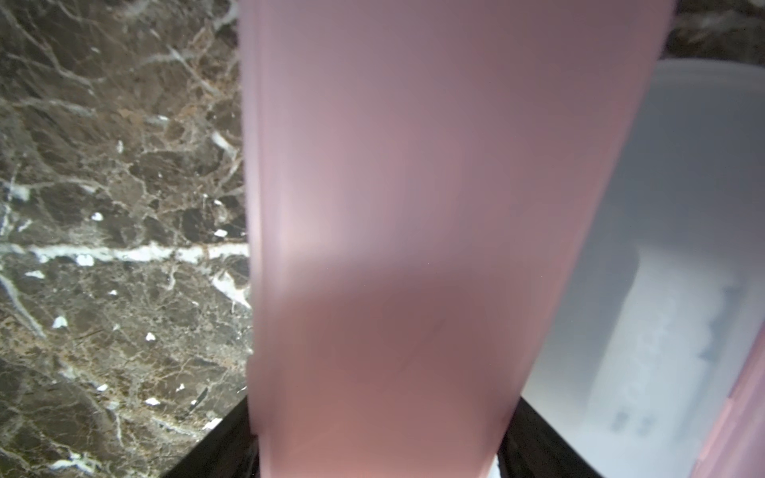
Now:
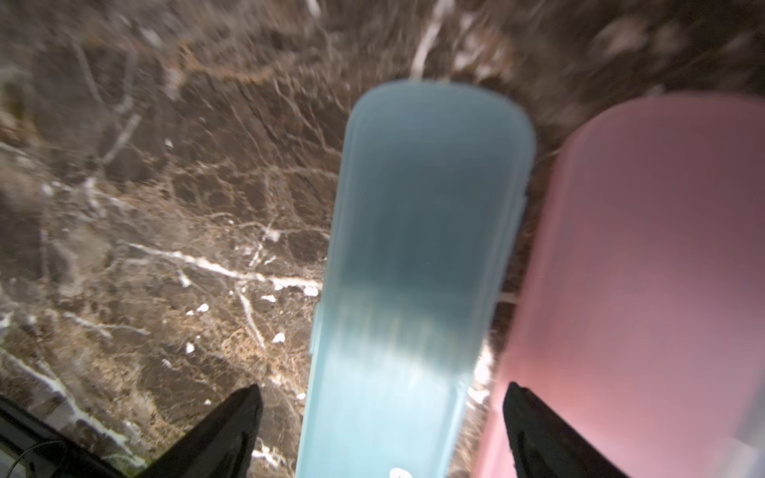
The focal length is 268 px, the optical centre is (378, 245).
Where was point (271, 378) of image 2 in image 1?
[62, 372]
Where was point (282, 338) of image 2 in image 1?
[64, 322]
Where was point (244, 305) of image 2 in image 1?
[6, 287]
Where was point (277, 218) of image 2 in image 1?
[20, 169]
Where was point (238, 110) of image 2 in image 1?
out of view
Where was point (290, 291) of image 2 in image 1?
[59, 263]
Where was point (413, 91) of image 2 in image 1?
out of view
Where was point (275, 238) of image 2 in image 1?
[23, 196]
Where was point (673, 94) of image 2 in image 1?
out of view
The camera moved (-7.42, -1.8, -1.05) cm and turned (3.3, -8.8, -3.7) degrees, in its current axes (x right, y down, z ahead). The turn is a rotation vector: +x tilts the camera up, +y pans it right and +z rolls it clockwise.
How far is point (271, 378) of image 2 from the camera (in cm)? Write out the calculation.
In image 1: (62, 372)
Lens distortion: small, but non-square pixels can throw off triangulation
Estimated depth ≈ 16.3 cm
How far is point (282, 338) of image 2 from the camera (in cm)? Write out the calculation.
In image 1: (64, 322)
Lens distortion: small
Corrected for the turn = (64, 322) rotated by (-3.3, 8.8, 3.7) degrees = (140, 310)
Parallax in x = 140 - 282 = -142 px
Pixels from centre = 140 - 378 = -238 px
Depth = (focal length * move right - pixels from centre * move ahead) / parallax = (268 * (-7.42) - (-238) * (-1.05)) / (-142) = (-1988.56 - 249.9) / (-142) = -2238.46 / (-142) = 15.8 cm
